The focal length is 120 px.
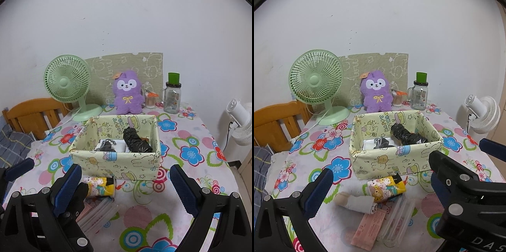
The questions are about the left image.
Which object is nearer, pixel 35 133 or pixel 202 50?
pixel 202 50

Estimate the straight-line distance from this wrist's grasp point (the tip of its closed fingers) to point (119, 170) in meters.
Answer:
0.131

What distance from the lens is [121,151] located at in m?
0.319

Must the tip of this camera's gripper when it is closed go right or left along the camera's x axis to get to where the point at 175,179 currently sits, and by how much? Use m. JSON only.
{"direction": "right", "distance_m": 0.045}

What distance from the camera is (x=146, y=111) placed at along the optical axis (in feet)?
1.883

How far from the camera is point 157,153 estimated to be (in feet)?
0.692

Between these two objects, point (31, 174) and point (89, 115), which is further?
point (89, 115)

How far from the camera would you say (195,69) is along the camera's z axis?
523 mm

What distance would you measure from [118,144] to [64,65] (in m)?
0.368

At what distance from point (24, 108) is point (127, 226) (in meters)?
1.068

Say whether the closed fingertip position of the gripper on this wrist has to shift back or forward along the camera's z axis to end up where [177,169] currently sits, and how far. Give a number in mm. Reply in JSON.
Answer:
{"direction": "back", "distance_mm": 31}

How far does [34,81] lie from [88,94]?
1.478 feet

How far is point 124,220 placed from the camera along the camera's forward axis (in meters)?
0.186

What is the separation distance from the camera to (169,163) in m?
0.303

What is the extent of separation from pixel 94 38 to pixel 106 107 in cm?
40.3

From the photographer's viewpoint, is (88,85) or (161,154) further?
(88,85)

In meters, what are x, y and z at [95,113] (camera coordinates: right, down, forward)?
(-0.155, -0.064, 0.583)

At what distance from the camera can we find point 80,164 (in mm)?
250

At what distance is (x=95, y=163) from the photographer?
0.782ft

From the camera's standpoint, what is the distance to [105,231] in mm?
166

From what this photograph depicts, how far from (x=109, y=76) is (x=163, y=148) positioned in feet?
1.552

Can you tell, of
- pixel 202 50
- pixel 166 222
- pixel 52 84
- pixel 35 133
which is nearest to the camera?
pixel 166 222

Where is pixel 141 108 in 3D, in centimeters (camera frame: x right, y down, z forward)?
(7.2, -8.3, 55.4)

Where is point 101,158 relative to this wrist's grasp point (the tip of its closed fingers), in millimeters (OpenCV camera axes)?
(-50, 21, 99)

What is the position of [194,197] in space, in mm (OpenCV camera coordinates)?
(46, 47, 59)

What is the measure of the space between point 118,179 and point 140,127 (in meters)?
0.161

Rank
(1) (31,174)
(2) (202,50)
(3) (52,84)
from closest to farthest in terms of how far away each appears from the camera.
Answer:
(1) (31,174), (3) (52,84), (2) (202,50)
